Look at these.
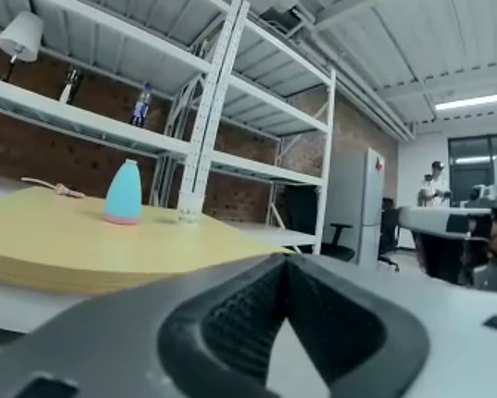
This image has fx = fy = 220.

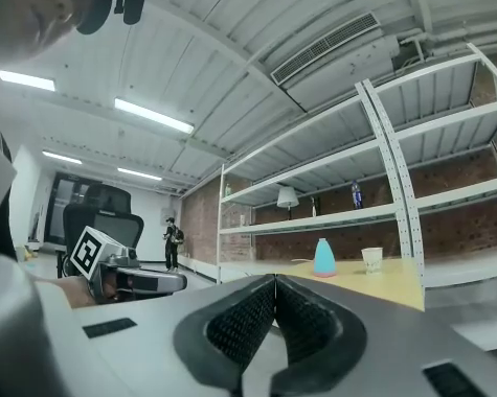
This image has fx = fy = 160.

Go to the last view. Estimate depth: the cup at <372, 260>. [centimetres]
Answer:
40 centimetres
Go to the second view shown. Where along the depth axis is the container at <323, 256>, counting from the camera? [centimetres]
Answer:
52 centimetres
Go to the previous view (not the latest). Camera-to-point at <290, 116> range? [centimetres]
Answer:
147 centimetres
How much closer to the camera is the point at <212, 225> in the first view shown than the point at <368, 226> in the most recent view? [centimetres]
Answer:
51 centimetres
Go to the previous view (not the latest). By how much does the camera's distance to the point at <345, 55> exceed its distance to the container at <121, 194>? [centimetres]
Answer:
195 centimetres
